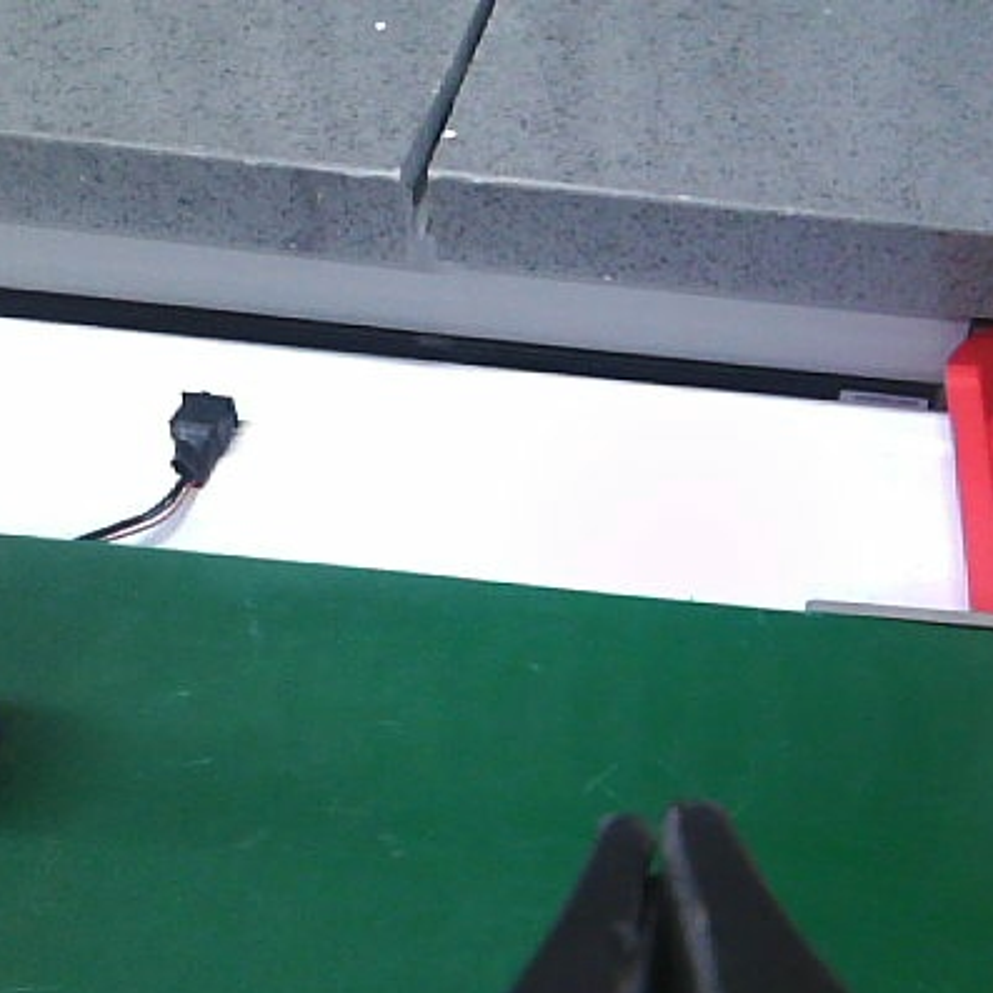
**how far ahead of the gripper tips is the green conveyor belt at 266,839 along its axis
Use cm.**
16.6 cm

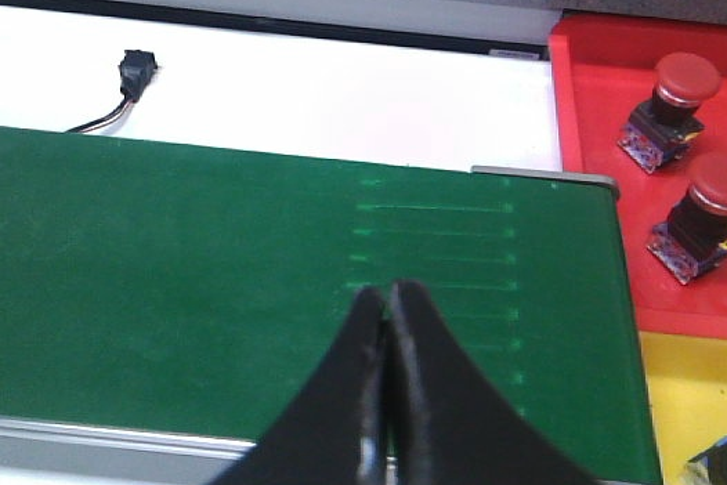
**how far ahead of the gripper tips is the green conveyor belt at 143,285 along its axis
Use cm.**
17.1 cm

